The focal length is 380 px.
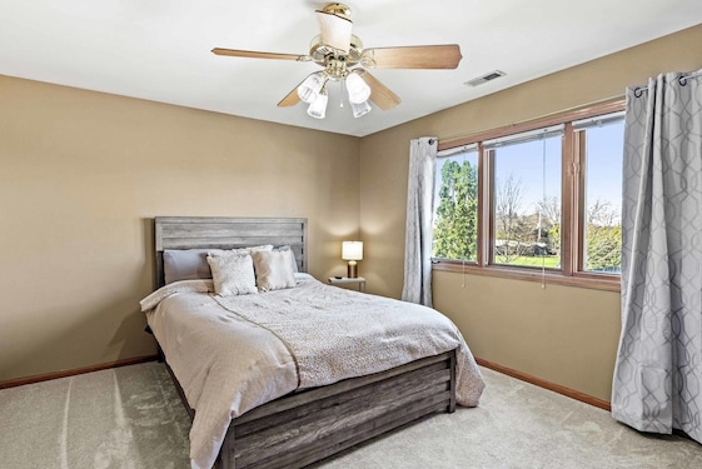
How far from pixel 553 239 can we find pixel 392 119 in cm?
212

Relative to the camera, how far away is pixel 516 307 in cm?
339

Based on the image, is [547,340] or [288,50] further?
[547,340]

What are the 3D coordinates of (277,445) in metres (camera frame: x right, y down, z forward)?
(-0.37, 1.06, 1.89)

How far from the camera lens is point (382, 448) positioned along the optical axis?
7.36ft

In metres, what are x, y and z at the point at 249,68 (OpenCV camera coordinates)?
(-0.79, -1.29, 2.92)

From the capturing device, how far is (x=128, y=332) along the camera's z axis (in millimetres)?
3488

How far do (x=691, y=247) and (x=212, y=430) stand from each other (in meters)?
2.83

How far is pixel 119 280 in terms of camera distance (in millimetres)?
3444

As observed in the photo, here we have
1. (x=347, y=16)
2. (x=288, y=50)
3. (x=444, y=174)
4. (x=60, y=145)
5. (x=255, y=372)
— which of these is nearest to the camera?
(x=255, y=372)

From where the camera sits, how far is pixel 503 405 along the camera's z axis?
283cm

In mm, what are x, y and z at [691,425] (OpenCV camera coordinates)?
(2004, 1132, 2362)

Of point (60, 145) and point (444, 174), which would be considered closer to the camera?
point (60, 145)

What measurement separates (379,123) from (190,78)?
7.16ft

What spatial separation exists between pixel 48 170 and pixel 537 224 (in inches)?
165

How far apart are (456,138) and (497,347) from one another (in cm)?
203

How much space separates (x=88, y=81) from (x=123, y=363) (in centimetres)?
252

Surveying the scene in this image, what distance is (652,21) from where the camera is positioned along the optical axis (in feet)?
7.83

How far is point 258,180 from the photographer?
4.26 metres

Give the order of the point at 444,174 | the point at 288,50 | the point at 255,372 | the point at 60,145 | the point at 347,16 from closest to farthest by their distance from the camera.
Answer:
the point at 255,372 < the point at 347,16 < the point at 288,50 < the point at 60,145 < the point at 444,174

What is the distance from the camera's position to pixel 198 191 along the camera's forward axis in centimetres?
385

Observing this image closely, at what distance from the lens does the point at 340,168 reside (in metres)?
4.92

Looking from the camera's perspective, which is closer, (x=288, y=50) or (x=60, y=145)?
(x=288, y=50)
